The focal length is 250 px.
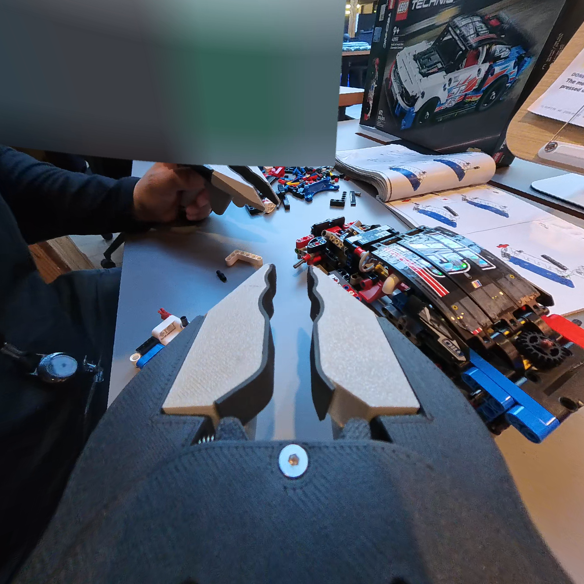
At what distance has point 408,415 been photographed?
2.48 inches

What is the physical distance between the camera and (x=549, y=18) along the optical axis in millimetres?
338

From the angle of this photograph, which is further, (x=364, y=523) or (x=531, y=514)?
(x=531, y=514)

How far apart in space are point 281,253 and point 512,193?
1.305 feet

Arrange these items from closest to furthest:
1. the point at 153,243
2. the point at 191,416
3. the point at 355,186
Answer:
the point at 191,416, the point at 153,243, the point at 355,186

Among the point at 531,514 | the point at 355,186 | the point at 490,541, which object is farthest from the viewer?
the point at 355,186

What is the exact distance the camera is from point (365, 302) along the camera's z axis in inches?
8.43

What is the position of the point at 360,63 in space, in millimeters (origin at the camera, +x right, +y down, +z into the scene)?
(755, -2499, 2668)

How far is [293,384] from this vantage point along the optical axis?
0.605ft

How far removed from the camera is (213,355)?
7.8cm

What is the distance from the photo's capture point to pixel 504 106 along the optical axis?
1.347 ft

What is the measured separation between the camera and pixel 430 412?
0.063 meters

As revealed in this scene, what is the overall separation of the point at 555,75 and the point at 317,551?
56.0cm

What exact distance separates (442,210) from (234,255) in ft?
0.967

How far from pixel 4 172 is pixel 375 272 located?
44.1cm

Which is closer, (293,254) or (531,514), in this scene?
(531,514)

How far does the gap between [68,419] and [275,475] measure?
0.303m

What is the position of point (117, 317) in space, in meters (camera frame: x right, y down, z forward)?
(-0.168, 0.024, 0.238)

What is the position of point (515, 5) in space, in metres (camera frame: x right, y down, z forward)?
(0.338, -0.434, 0.368)

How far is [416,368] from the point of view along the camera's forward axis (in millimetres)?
75

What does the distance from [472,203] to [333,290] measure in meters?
0.376

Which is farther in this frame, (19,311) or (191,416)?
(19,311)

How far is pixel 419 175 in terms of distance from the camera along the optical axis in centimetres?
36.5
